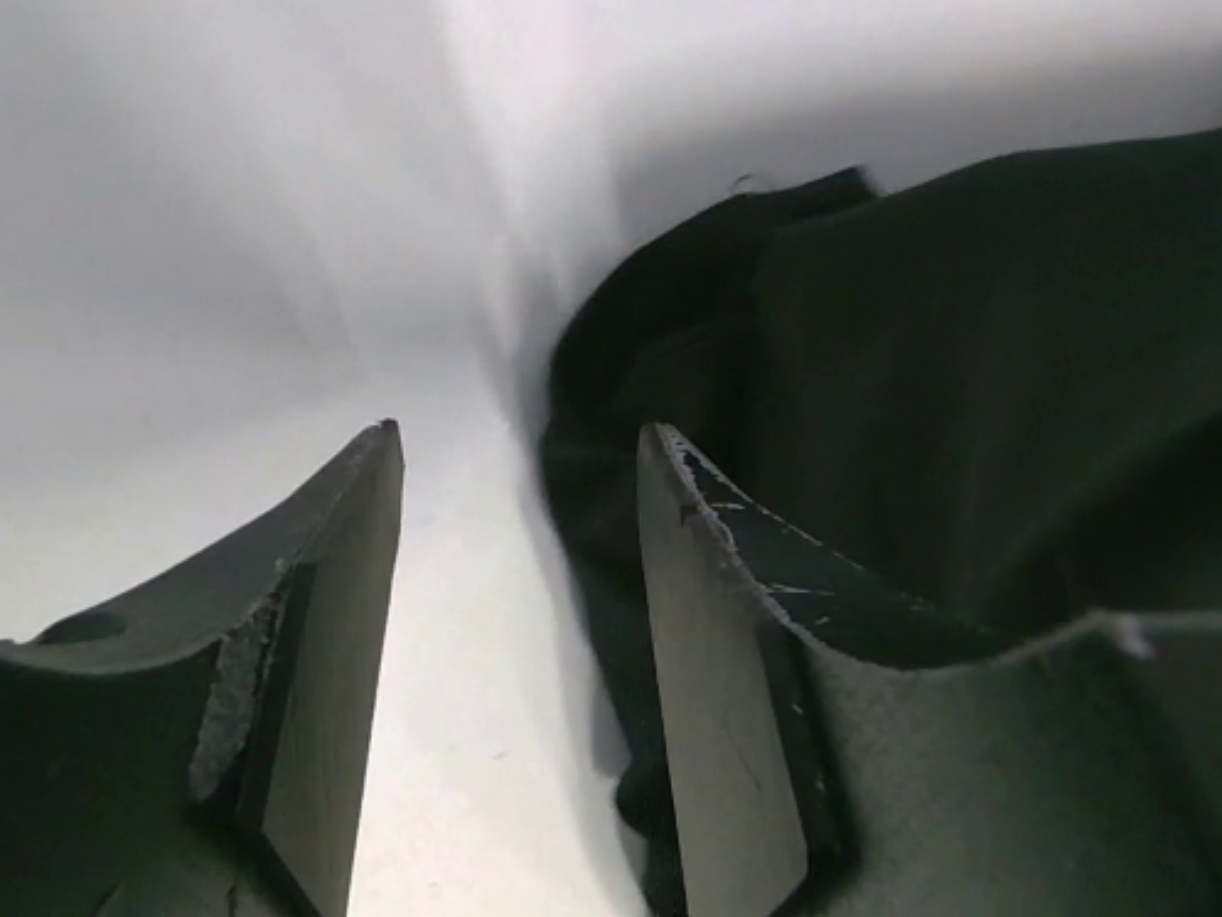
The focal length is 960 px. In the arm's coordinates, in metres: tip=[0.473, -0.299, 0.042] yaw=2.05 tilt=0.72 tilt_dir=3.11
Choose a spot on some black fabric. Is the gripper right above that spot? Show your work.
Black fabric: pixel (1014, 377)
Spot straight below the gripper: (471, 409)
Gap right in the image ≈ 0.098 m
Gap up in the image ≈ 0.001 m
Image right, in the arm's axes = (cos(yaw), sin(yaw)) = (cos(2.05), sin(2.05)) = (-0.461, 0.887)
Image up, in the arm's axes = (-sin(yaw), cos(yaw)) = (-0.887, -0.461)
Move = gap right × image right + gap up × image up = 0.098 × (-0.461, 0.887) + 0.001 × (-0.887, -0.461) = (-0.046, 0.086) m
Target = tip + move = (0.473, -0.299) + (-0.046, 0.086) = (0.427, -0.213) m
Length of the move = √((-0.046)² + 0.086²) = 0.098 m
Lined up (within 0.02 m)? 0.098 ≥ 0.02, so no
